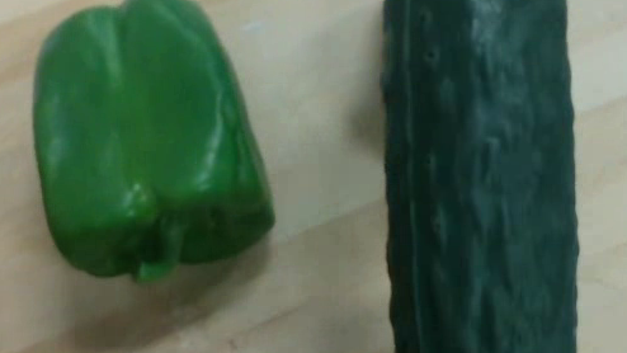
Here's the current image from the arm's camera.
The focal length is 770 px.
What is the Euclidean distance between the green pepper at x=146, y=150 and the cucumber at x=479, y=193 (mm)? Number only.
125

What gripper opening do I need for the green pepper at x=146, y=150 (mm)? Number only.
63

